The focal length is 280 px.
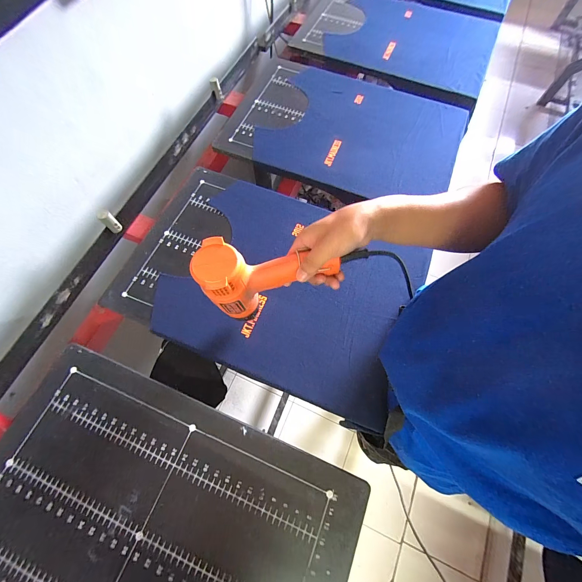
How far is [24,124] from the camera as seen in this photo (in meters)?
0.474

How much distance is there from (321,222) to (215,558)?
1.685ft

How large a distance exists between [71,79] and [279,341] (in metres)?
0.626

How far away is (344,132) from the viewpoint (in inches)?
29.54

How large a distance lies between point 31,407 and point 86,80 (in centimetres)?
62.2

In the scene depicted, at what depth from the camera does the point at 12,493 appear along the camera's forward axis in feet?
1.435

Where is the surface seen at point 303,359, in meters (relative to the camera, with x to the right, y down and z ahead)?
(0.024, 0.130, 0.522)

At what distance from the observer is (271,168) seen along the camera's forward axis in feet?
2.337

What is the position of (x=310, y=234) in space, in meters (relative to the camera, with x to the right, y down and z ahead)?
(0.025, -0.072, 0.352)

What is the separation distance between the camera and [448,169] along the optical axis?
0.694 metres

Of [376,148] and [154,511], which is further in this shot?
[376,148]

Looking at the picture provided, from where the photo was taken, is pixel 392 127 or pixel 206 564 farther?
pixel 392 127

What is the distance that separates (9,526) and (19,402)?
0.310 metres

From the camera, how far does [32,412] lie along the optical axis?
18.98 inches

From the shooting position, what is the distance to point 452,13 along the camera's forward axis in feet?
3.145

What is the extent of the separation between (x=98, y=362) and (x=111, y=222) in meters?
0.288

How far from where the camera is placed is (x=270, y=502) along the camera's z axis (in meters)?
0.437

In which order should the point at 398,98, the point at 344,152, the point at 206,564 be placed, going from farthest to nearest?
the point at 398,98 → the point at 344,152 → the point at 206,564

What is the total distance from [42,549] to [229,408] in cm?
91.2

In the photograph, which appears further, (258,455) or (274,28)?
(274,28)

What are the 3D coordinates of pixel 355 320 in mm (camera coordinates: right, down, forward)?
(129, 59, 548)

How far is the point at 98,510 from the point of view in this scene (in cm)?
43.3

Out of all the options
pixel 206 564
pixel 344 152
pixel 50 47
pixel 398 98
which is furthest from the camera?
pixel 398 98
